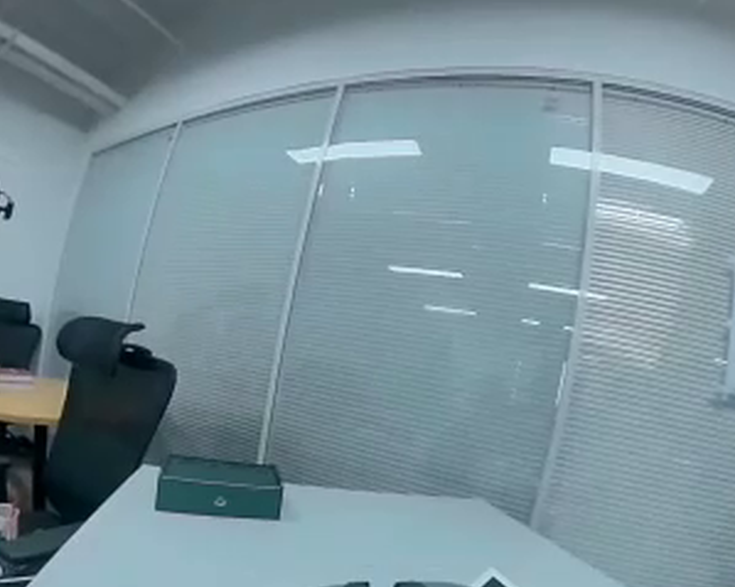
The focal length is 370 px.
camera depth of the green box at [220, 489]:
58.6 centimeters
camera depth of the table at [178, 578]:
36.3 centimeters
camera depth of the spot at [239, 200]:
177.5 centimeters
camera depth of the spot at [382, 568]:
49.6 centimeters
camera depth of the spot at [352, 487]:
121.8 centimeters
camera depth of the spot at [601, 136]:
127.3 centimeters
